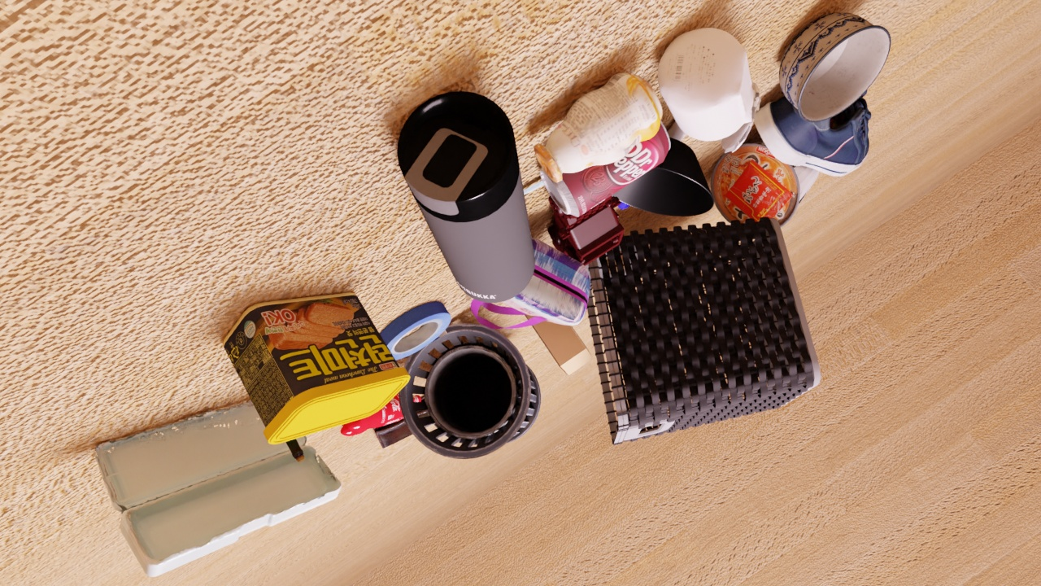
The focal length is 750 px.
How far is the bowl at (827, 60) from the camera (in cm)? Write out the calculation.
Edge pixels: (795, 109), (884, 27)
Physical size across the view: about 13.0 cm
Size in pixels = sqrt((884 - 795)^2 + (109 - 27)^2) = 121 px
Distance = focal length * physical size / size in pixels = 750 * 13.0 / 121 = 80.6 cm
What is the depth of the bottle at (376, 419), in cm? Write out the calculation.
Edge pixels: (345, 436), (421, 395)
Physical size across the view: about 11.7 cm
Size in pixels = sqrt((421 - 345)^2 + (436 - 395)^2) = 86 px
Distance = focal length * physical size / size in pixels = 750 * 11.7 / 86 = 102.0 cm
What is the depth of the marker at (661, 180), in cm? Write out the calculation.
Edge pixels: (616, 193), (697, 192)
Physical size across the view: about 9.2 cm
Size in pixels = sqrt((697 - 616)^2 + (193 - 192)^2) = 81 px
Distance = focal length * physical size / size in pixels = 750 * 9.2 / 81 = 85.2 cm
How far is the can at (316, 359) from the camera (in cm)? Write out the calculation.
Edge pixels: (247, 392), (379, 332)
Physical size across the view: about 12.9 cm
Size in pixels = sqrt((379 - 247)^2 + (392 - 332)^2) = 145 px
Distance = focal length * physical size / size in pixels = 750 * 12.9 / 145 = 66.7 cm
